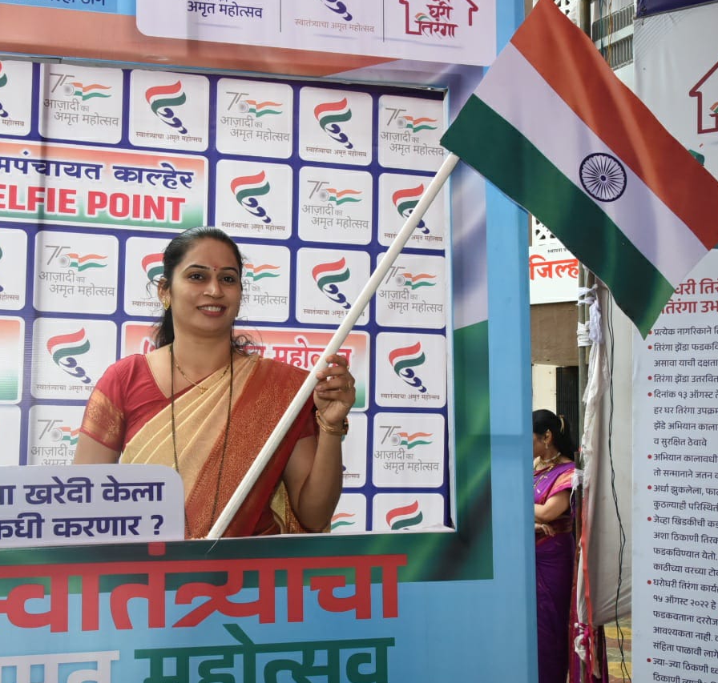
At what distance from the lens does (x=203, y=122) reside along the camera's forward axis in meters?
2.60

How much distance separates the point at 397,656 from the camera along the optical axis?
8.83 ft

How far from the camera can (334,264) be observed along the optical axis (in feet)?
8.75

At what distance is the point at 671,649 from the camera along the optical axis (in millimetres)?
3932

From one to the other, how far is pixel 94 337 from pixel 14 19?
856 mm

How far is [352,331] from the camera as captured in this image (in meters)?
2.69

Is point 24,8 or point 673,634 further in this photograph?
point 673,634

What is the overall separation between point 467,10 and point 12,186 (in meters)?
1.40

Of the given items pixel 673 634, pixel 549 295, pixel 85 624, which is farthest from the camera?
pixel 549 295

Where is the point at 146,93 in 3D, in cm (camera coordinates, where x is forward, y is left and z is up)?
(256, 58, 67)

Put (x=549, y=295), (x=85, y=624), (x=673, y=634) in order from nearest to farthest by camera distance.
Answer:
(x=85, y=624), (x=673, y=634), (x=549, y=295)

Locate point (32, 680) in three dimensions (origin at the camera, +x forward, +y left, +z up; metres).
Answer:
(2.42, 0.84, -0.88)

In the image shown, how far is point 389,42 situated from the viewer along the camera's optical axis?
274cm

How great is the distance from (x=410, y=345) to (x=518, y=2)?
1.10m

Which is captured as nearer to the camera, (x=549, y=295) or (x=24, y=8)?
(x=24, y=8)

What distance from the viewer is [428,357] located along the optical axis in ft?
9.02

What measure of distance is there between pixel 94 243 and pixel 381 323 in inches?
32.3

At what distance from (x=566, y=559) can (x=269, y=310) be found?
2.86 m

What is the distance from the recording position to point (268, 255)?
8.61 feet

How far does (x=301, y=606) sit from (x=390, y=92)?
1.48 metres

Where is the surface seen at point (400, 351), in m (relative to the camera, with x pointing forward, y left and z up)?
(2.73, -0.12, -0.03)

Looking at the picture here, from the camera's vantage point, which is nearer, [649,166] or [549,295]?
[649,166]

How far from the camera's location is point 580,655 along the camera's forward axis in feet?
13.6
